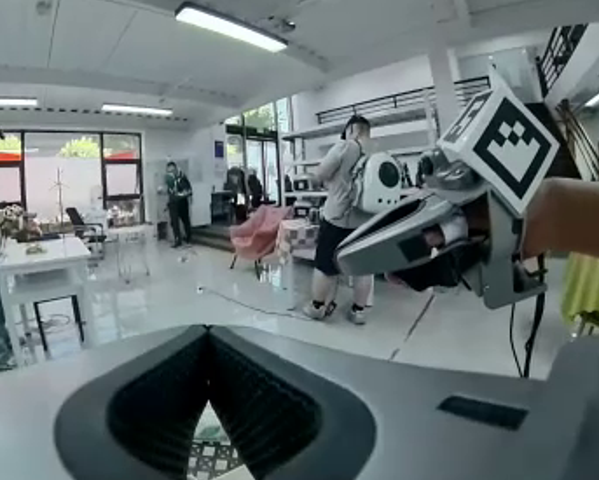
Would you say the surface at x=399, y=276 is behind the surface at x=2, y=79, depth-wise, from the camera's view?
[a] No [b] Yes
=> a
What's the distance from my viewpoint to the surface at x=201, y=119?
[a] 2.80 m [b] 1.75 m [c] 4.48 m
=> c
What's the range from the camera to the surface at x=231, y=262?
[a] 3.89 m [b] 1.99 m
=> a
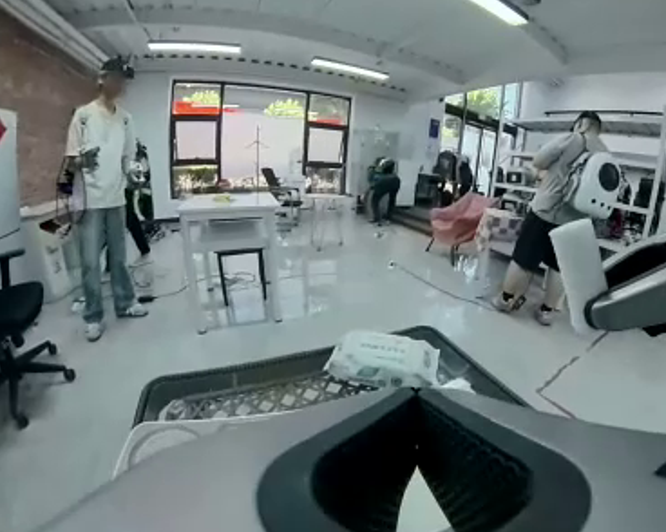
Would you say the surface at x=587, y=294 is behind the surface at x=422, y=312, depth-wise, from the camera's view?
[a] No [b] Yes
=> a
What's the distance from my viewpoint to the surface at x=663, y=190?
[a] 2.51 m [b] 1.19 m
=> b
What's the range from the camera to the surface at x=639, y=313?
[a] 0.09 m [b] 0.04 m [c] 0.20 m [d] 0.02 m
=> a
